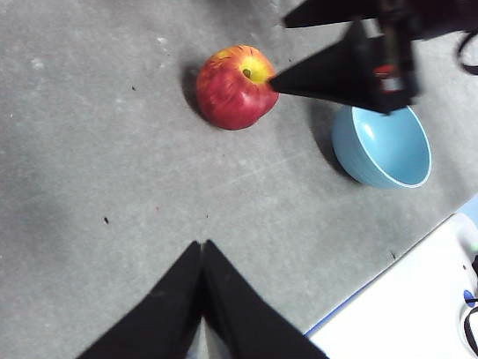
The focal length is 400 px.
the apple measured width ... 79 mm.
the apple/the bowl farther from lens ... The bowl.
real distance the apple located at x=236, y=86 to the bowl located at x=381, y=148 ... 239 mm.
